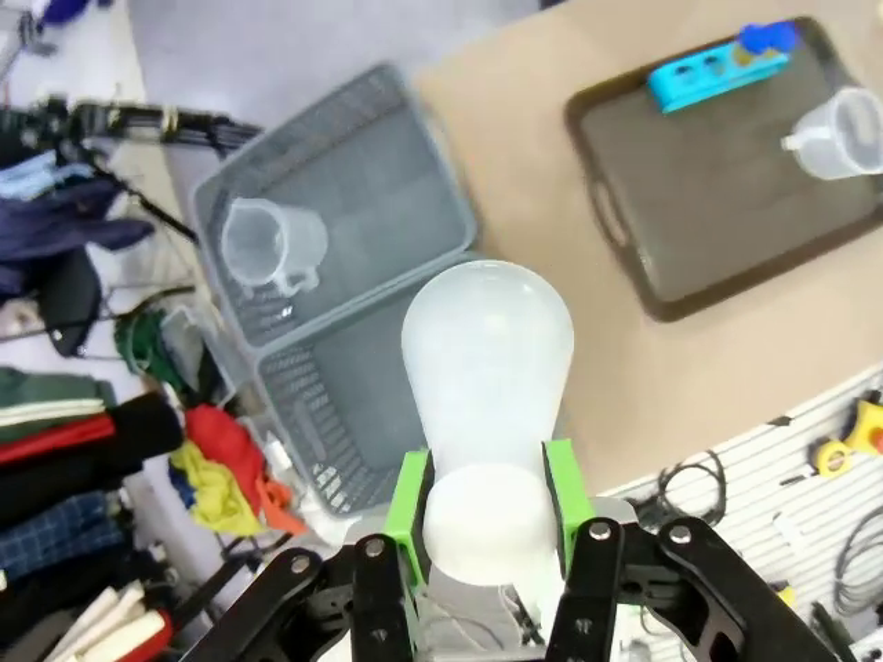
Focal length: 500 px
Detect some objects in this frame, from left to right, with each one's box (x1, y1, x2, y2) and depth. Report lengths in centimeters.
red cloth: [0, 414, 116, 465], 112.0 cm
yellow cloth: [170, 440, 265, 536], 156.3 cm
red cloth: [185, 405, 264, 514], 157.3 cm
gray plastic basket: [193, 65, 476, 350], 61.3 cm
clear plastic cup: [221, 199, 328, 297], 59.4 cm
gray plastic basket: [257, 266, 443, 516], 68.5 cm
clear plastic cup: [401, 261, 574, 585], 18.1 cm
brown serving tray: [566, 18, 883, 321], 52.6 cm
black cable: [626, 450, 727, 530], 71.7 cm
light blue plastic block: [648, 43, 791, 113], 44.9 cm
blue knob: [737, 23, 770, 55], 37.5 cm
blue knob: [767, 21, 799, 54], 36.5 cm
yellow tape measure: [811, 440, 851, 477], 62.4 cm

